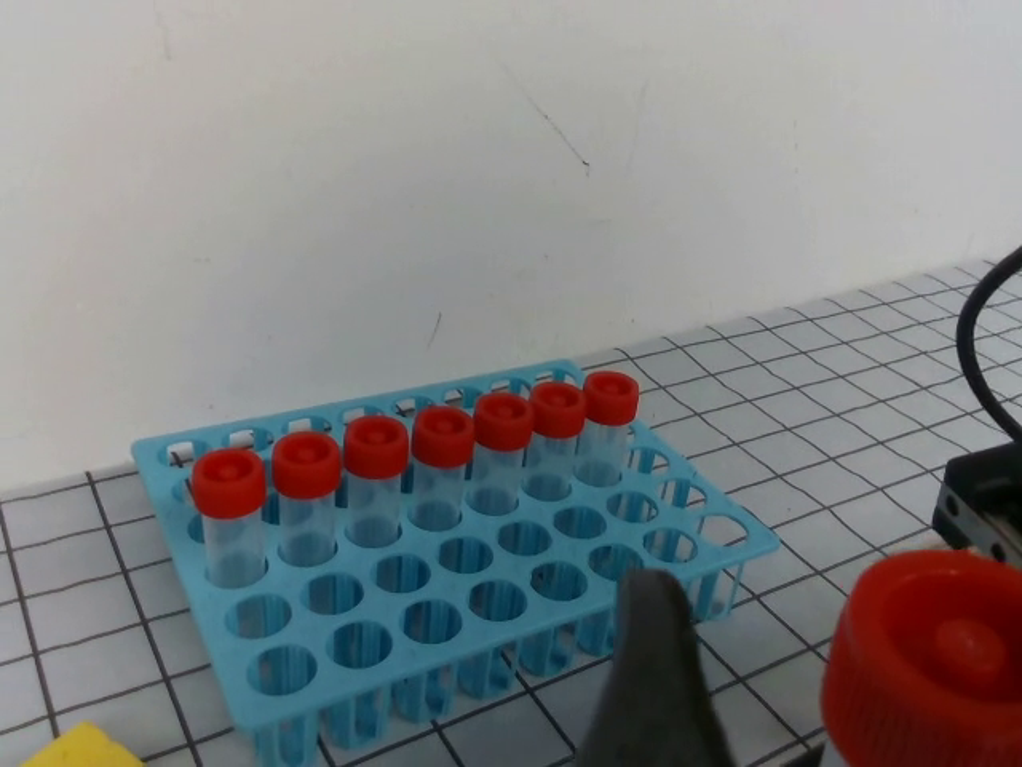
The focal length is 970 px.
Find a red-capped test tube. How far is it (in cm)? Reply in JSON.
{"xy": [444, 432], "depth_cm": 44.6}
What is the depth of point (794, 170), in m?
0.773
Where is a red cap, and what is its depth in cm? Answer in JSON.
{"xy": [229, 478], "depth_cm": 41.0}
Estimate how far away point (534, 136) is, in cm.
62.3
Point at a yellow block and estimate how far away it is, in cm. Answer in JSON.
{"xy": [72, 743], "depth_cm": 37.0}
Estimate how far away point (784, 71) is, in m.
0.714
